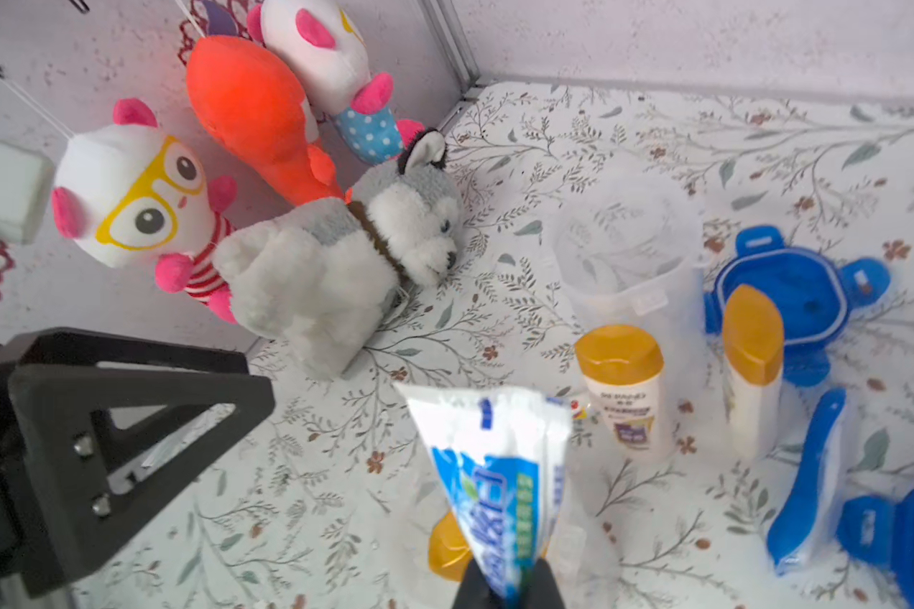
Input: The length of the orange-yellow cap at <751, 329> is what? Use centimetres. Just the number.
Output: 4.2
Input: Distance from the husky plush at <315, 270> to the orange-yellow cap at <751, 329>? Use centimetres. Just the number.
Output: 34.1
